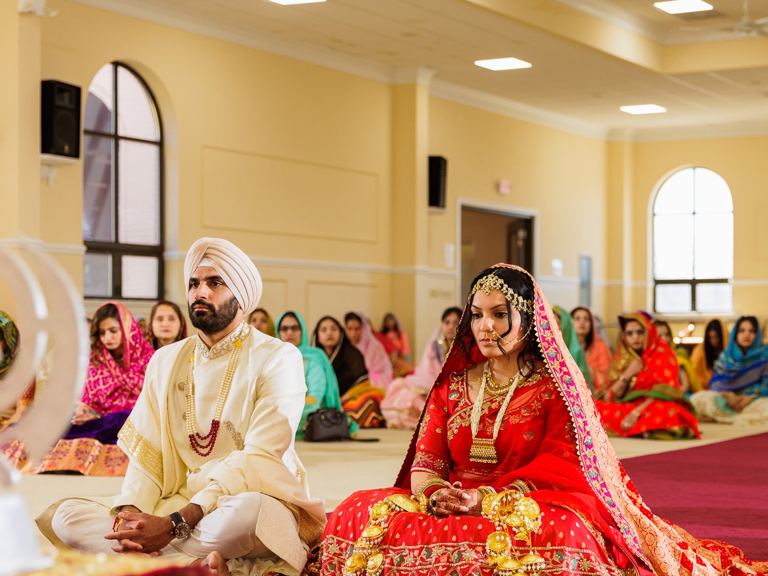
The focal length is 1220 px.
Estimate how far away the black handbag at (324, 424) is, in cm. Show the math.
Opposite edges: (305, 427), (349, 427)
Actual size: about 30.5 cm
Size in pixels = 349 - 305 = 44 px
Distance from the camera = focal length * actual size / size in pixels = 1220 * 30.5 / 44 = 845.7 cm
